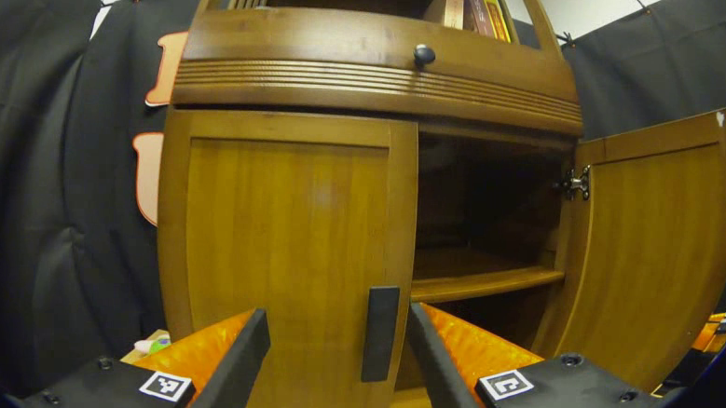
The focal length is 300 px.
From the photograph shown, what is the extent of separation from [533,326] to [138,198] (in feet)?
3.303

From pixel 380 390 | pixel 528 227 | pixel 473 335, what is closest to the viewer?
pixel 473 335

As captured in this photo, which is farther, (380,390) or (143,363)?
(380,390)

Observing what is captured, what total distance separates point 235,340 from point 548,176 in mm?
484

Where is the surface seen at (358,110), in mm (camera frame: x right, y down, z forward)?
(-4, -111, 299)

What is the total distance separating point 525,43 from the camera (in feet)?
2.818

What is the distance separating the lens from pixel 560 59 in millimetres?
348

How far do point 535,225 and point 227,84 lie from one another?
0.515 meters

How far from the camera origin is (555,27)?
914 millimetres

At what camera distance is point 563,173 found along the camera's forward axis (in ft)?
1.251

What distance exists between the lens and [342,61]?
0.958 ft

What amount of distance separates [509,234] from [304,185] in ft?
1.388

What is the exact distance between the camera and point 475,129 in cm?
33.0

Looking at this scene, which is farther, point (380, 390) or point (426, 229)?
point (426, 229)

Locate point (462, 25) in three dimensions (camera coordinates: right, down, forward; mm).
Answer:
(219, -410, 489)

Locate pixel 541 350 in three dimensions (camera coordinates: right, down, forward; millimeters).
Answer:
(307, 291, 384)

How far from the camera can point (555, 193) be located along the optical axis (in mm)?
402

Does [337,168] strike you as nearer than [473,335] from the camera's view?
No

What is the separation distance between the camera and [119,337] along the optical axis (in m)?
0.653

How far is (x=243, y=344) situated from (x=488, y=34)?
0.666 metres

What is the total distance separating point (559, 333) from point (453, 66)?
46.9 cm

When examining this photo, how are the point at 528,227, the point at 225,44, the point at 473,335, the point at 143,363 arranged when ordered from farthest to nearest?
1. the point at 528,227
2. the point at 225,44
3. the point at 473,335
4. the point at 143,363

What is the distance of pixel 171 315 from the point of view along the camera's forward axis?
0.275 metres
